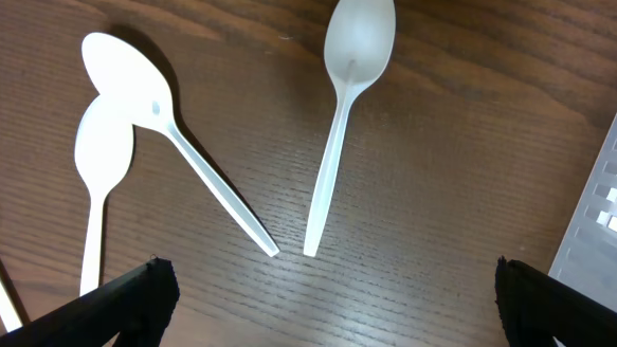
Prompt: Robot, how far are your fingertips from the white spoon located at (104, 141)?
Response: 7.6 inches.

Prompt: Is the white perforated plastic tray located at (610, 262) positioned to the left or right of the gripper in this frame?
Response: Right.

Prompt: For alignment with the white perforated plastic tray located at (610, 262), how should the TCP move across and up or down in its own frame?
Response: Right: 5.7 inches, down: 2.1 inches.

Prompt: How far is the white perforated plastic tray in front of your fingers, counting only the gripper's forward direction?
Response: 2.5 inches.

